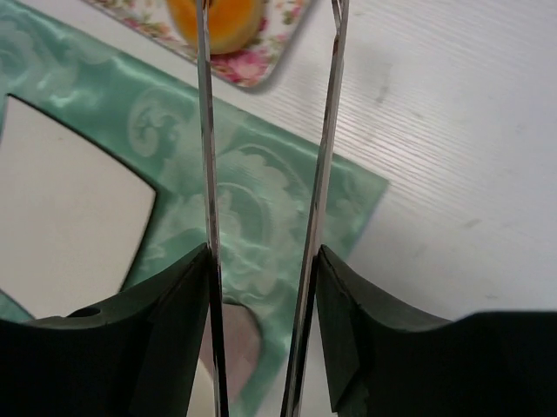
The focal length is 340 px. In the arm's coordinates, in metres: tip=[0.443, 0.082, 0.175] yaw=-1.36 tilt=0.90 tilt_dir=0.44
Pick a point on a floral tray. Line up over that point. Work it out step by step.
Floral tray: at (246, 67)
Going straight down, the gripper lands at: (320, 228)
Gap right in the picture ≈ -0.067 m
Gap up in the picture ≈ 0.144 m
Picture right, in the arm's axes = (cos(yaw), sin(yaw)) = (cos(-1.36), sin(-1.36)) = (0.209, -0.978)
Picture up, in the arm's axes = (-sin(yaw), cos(yaw)) = (0.978, 0.209)
Move = gap right × picture right + gap up × picture up = -0.067 × (0.209, -0.978) + 0.144 × (0.978, 0.209) = (0.127, 0.096) m
Target = tip + move = (0.443, 0.082) + (0.127, 0.096) = (0.570, 0.178) m
Length of the move = √(0.127² + 0.096²) = 0.159 m
Lined up to begin with (within 0.02 m)? 0.159 ≥ 0.02, so no
